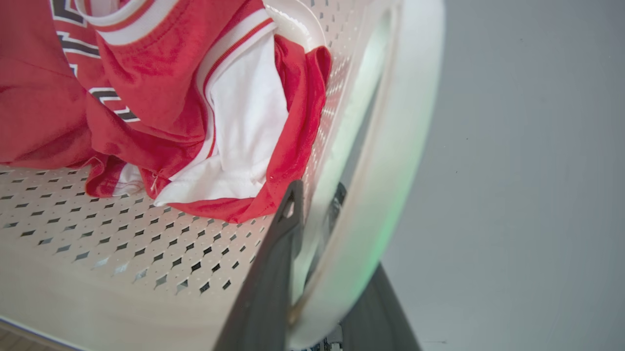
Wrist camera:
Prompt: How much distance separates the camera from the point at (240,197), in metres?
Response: 0.216 m or so.

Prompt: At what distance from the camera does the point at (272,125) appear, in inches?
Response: The depth is 8.2 in.

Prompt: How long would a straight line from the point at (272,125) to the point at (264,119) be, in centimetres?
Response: They're about 0.8 cm apart.

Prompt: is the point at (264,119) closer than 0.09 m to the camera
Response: no

